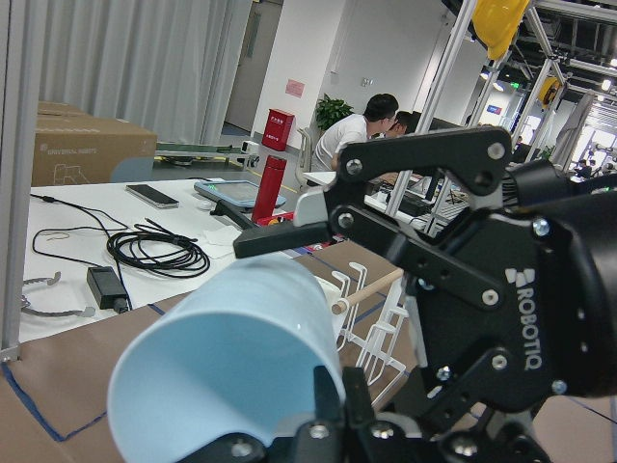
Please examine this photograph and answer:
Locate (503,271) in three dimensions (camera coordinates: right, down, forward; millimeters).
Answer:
(70, 14, 163)

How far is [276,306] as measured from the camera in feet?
0.47

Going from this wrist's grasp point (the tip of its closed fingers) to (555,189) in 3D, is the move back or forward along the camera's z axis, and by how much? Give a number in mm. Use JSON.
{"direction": "forward", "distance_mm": 58}

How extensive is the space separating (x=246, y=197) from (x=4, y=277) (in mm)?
1070

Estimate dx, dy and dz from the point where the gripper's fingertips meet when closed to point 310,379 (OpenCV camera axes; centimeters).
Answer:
(-1.2, 0.3, 2.4)

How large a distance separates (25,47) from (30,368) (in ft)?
1.20

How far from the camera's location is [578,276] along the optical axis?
14.7cm

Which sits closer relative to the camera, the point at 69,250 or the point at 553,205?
the point at 553,205

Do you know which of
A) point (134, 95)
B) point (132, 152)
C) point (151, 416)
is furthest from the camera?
point (134, 95)

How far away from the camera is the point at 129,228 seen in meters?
1.13

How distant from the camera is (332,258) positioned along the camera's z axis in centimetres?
115.1

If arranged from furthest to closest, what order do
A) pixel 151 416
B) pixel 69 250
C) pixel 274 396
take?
pixel 69 250
pixel 274 396
pixel 151 416

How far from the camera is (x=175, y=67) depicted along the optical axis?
13.238 feet

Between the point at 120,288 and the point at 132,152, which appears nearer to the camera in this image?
the point at 120,288

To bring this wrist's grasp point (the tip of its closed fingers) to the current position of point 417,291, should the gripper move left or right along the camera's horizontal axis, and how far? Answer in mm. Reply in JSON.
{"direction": "right", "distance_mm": 28}

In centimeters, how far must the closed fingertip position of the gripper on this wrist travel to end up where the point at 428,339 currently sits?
3.8

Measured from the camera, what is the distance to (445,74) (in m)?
1.33

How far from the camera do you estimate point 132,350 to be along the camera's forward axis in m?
0.14

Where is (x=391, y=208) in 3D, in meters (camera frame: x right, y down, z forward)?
(0.266, -0.081, 1.469)

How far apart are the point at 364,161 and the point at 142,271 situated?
35.36 inches

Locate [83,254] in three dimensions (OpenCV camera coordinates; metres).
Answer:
(-0.487, 0.044, 0.957)

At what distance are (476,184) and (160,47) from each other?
4.23 metres

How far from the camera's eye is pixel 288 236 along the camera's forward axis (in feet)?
0.54

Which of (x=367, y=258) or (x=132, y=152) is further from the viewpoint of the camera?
(x=132, y=152)

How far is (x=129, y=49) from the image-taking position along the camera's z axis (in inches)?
142.83

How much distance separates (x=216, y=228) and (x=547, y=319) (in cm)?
119.0

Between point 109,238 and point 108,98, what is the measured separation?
3.09 m
